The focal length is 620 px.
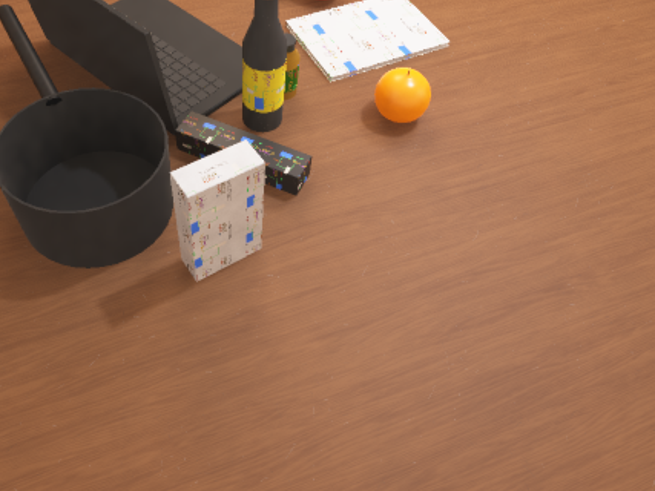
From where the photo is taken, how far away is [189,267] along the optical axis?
74.8 cm

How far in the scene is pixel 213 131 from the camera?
84.1 centimetres

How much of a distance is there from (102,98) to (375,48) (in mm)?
471

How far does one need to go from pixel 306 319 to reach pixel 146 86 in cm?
38.1

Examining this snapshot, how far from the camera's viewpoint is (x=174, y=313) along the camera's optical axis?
2.369ft

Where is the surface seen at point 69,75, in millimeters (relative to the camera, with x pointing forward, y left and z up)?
(926, 401, 264)

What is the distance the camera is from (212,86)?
92.8 cm

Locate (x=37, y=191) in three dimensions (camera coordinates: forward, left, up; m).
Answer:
(0.793, 0.384, 0.072)

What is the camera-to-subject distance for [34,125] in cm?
75.0

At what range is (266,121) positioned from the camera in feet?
2.907

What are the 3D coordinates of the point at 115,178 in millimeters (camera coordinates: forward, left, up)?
(819, 287, 91)

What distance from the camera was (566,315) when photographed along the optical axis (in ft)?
2.572

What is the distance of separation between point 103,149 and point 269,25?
0.290 meters

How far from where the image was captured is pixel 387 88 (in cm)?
89.2

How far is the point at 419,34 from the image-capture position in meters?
1.058
